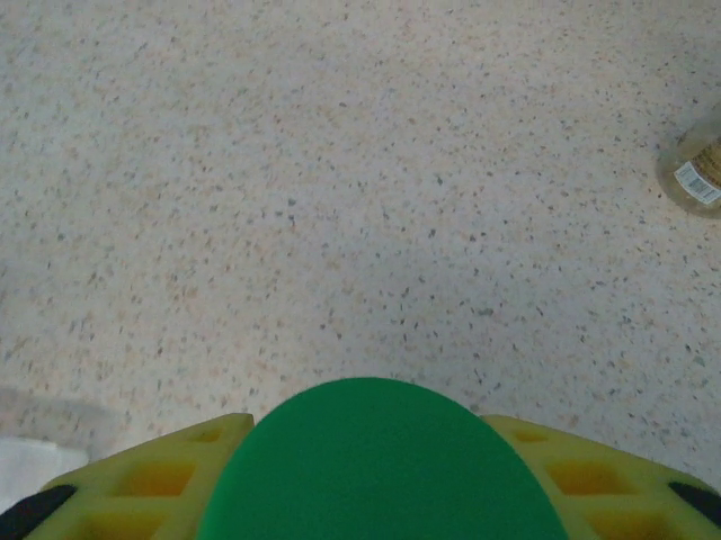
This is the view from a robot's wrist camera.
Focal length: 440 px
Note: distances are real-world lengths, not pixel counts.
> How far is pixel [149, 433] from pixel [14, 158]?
It comes to 16.1 centimeters.
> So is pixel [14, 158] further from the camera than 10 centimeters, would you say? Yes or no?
yes
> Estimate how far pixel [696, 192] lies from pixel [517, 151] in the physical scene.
About 9.1 centimeters apart.
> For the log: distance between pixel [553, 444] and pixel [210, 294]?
Around 16.4 centimeters.
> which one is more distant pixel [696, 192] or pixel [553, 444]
Pixel [696, 192] is further away.
